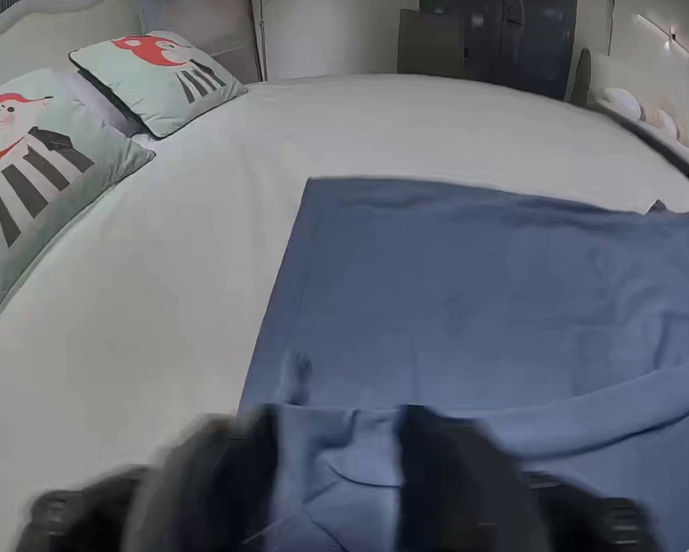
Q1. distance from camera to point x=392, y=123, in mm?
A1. Point x=392, y=123 sits about 422 mm away.

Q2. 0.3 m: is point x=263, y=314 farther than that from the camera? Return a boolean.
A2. False

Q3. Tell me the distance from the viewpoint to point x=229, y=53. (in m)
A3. It's roughly 1.574 m from the lens.

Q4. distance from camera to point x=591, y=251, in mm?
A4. Maybe 196 mm.

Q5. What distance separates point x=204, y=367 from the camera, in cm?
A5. 15.0 cm from the camera.

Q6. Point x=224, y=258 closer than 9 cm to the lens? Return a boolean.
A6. False

